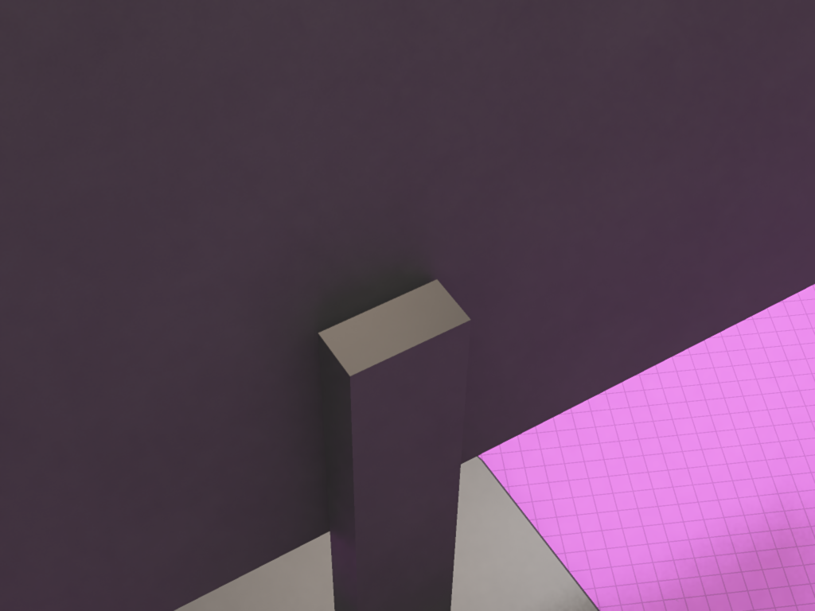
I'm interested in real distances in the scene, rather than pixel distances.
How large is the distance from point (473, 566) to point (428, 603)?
0.271 feet

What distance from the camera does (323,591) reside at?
2.552 feet

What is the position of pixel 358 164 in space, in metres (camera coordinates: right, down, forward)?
(-0.017, -0.050, 0.497)

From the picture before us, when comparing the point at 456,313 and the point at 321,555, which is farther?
the point at 321,555

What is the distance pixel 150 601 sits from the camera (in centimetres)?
61.8

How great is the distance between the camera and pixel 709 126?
0.604 m

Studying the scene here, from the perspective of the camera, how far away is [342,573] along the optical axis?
2.198 ft

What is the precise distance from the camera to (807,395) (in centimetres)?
88.4

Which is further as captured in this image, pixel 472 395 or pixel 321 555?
pixel 321 555

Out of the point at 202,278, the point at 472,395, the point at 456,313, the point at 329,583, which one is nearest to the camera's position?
the point at 202,278

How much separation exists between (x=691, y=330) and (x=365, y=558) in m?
0.212

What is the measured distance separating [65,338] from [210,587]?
0.661ft

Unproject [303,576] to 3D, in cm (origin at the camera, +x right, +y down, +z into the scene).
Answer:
(-5.8, 15.1, 78.4)

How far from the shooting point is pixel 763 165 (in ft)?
2.136

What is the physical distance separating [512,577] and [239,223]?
37.0cm

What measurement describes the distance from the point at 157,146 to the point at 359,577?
280mm

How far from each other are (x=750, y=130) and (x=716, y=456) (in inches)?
11.29

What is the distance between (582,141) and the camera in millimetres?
561

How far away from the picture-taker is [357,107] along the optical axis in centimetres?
47.7

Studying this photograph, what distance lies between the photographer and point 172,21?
41.0cm

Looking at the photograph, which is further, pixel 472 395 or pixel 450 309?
pixel 472 395

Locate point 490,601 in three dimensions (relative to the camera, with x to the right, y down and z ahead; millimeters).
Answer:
(46, 163, 775)

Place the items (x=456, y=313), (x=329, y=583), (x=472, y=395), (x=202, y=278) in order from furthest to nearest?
1. (x=329, y=583)
2. (x=472, y=395)
3. (x=456, y=313)
4. (x=202, y=278)
